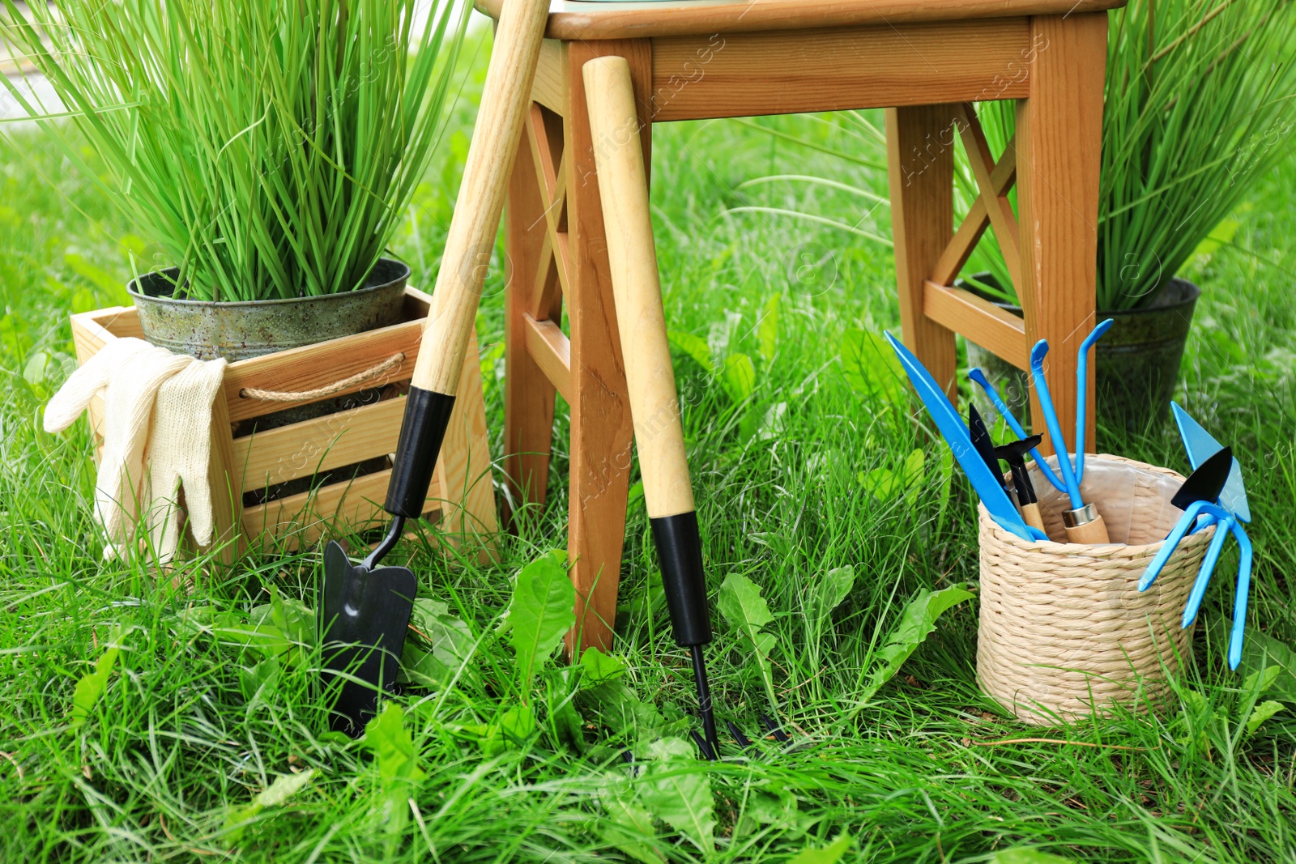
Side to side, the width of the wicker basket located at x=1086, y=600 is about 6.4 inches.
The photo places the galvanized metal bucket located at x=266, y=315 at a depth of 44.5 inches.
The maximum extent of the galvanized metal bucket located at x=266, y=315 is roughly 7.7 inches.
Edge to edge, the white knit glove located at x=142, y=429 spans 4.5 inches.
